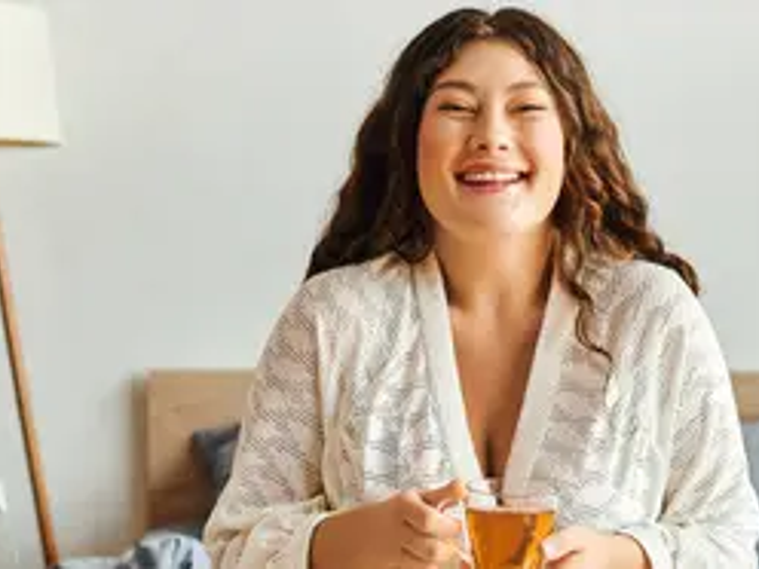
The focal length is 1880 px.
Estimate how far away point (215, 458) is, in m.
3.76
